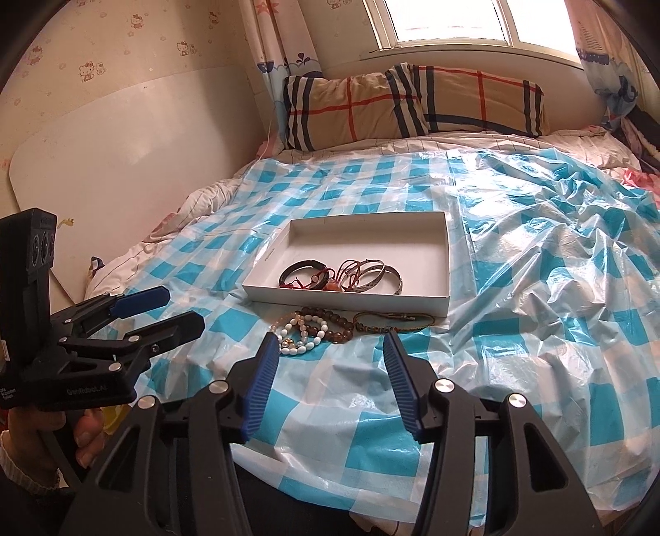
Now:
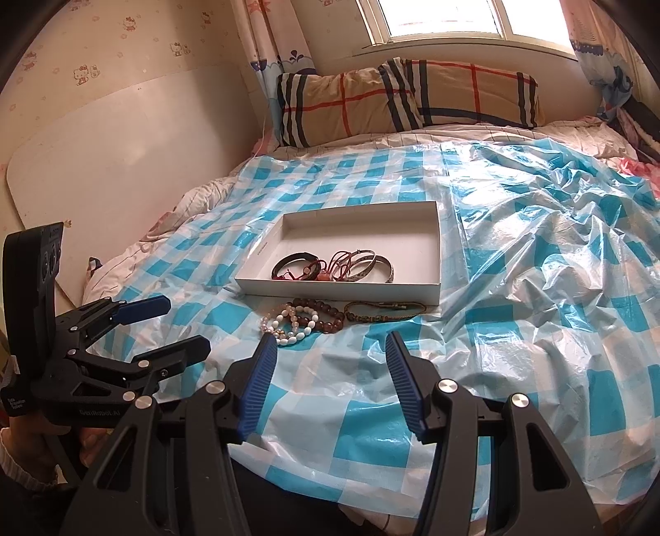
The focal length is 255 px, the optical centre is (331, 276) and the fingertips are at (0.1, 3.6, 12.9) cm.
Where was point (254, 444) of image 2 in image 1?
[266, 455]
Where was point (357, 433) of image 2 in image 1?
[368, 443]
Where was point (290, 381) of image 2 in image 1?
[302, 392]
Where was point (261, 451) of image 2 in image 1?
[273, 462]
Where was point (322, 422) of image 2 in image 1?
[335, 433]
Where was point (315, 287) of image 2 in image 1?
[324, 296]
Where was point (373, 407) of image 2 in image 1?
[384, 418]
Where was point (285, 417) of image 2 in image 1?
[298, 429]
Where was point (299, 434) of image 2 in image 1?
[312, 445]
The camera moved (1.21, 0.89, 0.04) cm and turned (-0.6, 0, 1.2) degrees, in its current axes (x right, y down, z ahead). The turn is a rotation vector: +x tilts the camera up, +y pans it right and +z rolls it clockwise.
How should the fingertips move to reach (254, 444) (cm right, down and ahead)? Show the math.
Match in image 1: (266, 455)
Lens distortion: too large to triangulate
Estimated depth ≈ 16.1 cm
Right of the camera ≈ -6.0 cm
Down from the camera ≈ 13.2 cm
From the fingertips = (right, down, depth) - fingertips = (-6.0, 13.2, 16.1) - (0.1, 3.6, 12.9) = (-6.1, 9.6, 3.2) cm
Between the fingers? no
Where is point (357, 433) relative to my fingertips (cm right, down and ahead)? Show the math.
Match in image 1: (368, 443)
Lens distortion: too large to triangulate
Estimated depth ≈ 16.9 cm
Right of the camera ≈ 2.0 cm
Down from the camera ≈ 12.1 cm
From the fingertips = (right, down, depth) - fingertips = (2.0, 12.1, 16.9) - (0.1, 3.6, 12.9) = (1.9, 8.5, 4.0) cm
Between the fingers? no
